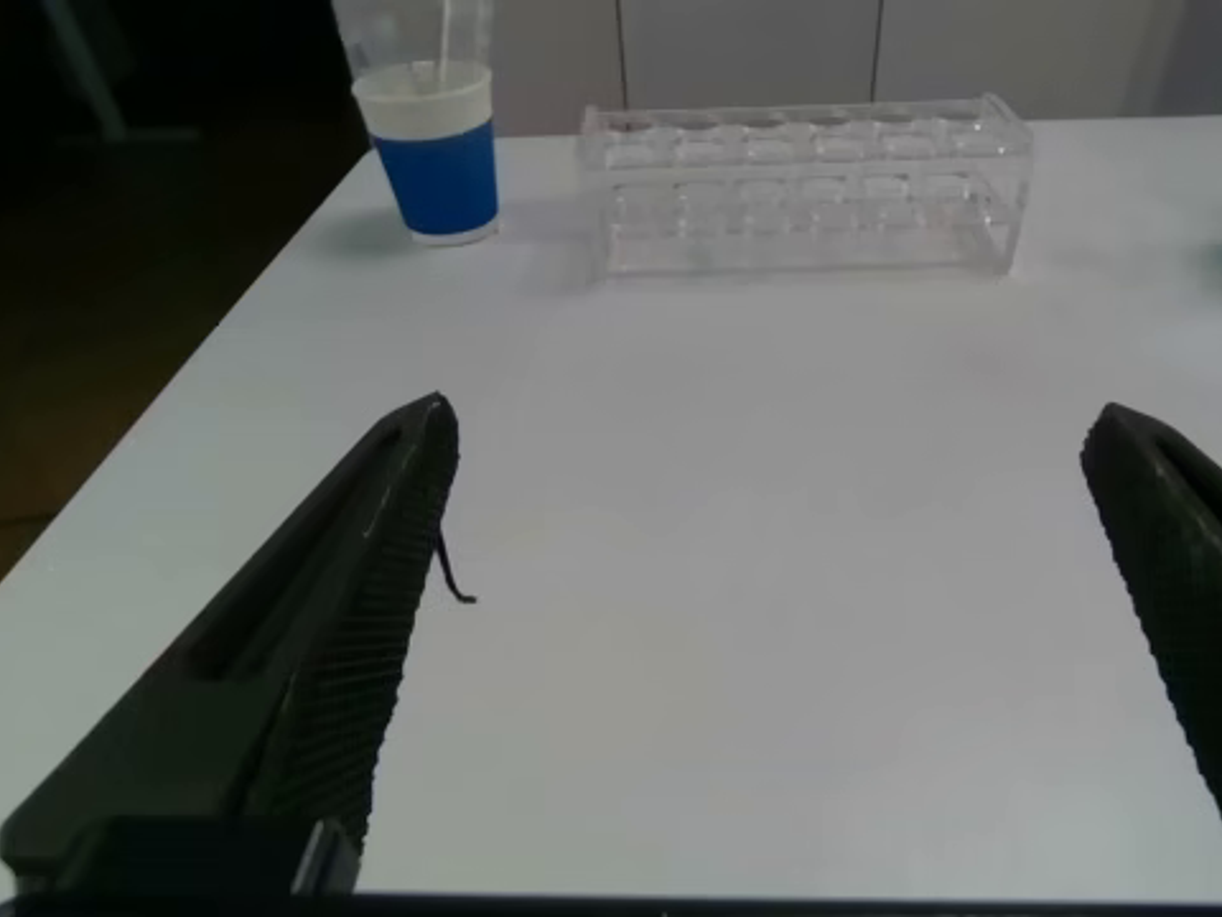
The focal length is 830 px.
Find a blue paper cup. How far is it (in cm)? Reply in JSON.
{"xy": [421, 100], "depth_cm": 44.4}
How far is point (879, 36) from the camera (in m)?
1.259
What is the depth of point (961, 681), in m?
0.260
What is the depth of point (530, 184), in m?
0.571
